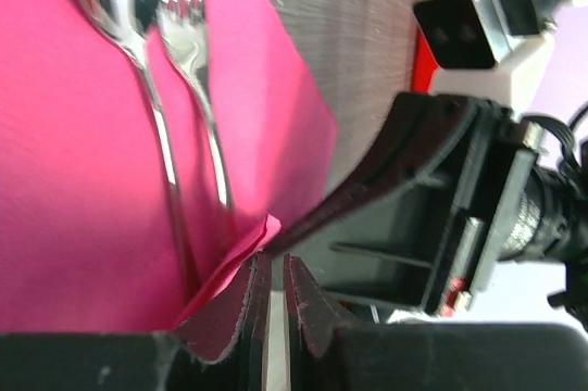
### So how far away from us is the fork seen at 180,15 in this picture (centimeters)? A rough figure will do. Reply in plain English.
It's about 13 cm away.

### Is the napkin seen at 55,235 sitting left or right of the fingertips? Reply in plain English.
Left, no doubt.

### is the fork seen at 180,15 on the gripper's right side
no

